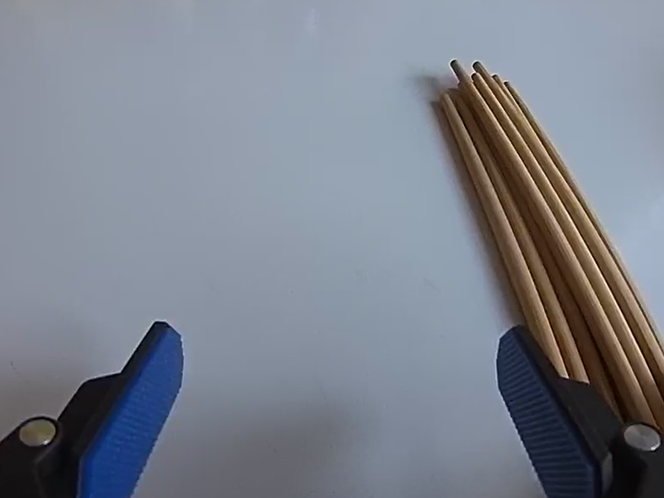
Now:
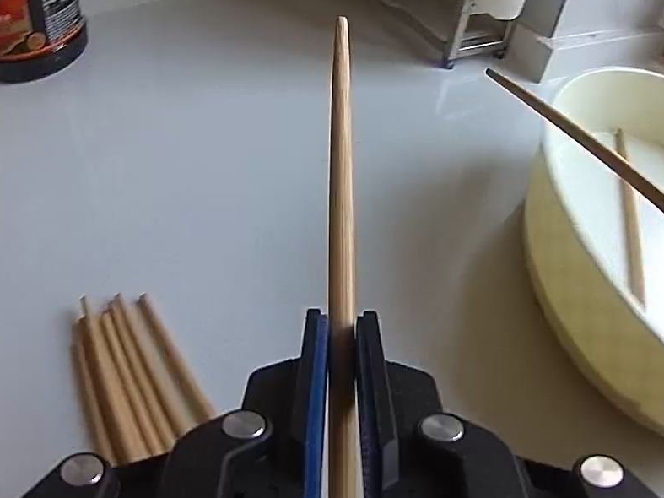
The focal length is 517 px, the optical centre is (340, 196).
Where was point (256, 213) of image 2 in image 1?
[605, 46]
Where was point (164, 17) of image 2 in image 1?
out of view
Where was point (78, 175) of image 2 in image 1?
out of view
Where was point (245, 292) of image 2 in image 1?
[613, 103]
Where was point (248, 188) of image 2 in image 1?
[592, 25]
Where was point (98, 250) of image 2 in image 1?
[460, 31]
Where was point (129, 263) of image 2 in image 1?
[497, 50]
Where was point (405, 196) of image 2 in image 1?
out of view
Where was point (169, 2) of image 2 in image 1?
out of view
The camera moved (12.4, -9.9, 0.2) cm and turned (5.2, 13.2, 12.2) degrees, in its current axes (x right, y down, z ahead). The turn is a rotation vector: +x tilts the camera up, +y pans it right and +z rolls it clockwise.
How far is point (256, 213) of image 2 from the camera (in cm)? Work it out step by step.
In image 1: (605, 46)
Lens distortion: too large to triangulate
Estimated depth ~ 30.7 cm
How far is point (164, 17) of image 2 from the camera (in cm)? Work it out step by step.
In image 1: out of view, so can't triangulate
Estimated depth ~ 45.8 cm
